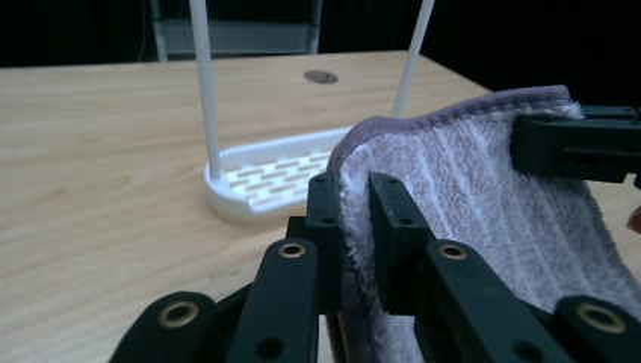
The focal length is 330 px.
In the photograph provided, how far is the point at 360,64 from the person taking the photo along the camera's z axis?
53.4cm

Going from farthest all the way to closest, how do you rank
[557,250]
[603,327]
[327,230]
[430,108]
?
[430,108] > [557,250] > [327,230] > [603,327]

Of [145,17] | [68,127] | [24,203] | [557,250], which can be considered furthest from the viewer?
[145,17]

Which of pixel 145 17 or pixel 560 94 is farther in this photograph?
pixel 145 17

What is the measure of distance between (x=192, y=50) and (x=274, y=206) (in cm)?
157.5

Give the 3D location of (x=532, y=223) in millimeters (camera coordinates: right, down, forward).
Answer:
(74, 14, 114)

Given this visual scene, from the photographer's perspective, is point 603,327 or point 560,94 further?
point 560,94

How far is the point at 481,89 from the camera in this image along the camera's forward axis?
0.518 m

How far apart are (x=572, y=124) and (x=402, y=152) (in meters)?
0.056

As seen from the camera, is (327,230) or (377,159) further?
(377,159)

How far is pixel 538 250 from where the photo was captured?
10.6 centimetres

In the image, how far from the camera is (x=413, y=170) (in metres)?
0.115

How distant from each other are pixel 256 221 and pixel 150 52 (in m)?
1.860

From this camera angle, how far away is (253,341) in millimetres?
48

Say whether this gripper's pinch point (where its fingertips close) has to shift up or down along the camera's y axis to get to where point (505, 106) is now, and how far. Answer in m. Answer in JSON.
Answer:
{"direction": "up", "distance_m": 0.037}

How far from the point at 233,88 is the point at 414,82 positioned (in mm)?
272

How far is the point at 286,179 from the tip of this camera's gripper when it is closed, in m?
0.151

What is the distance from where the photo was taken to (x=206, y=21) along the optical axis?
0.167 m

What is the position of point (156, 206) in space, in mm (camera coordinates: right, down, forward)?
(-119, 18, 236)

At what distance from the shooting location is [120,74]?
1.282ft

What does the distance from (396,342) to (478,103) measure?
9.9 cm

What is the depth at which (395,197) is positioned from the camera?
86mm

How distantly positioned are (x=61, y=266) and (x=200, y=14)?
164 millimetres

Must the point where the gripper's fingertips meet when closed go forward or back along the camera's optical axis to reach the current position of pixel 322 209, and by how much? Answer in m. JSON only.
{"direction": "back", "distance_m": 0.033}

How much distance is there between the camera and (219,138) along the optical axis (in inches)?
12.40

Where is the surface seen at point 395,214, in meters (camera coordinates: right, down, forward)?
(0.018, 0.008, 0.078)

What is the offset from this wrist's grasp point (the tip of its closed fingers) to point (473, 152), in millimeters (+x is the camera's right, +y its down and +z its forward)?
(50, -19, 13)
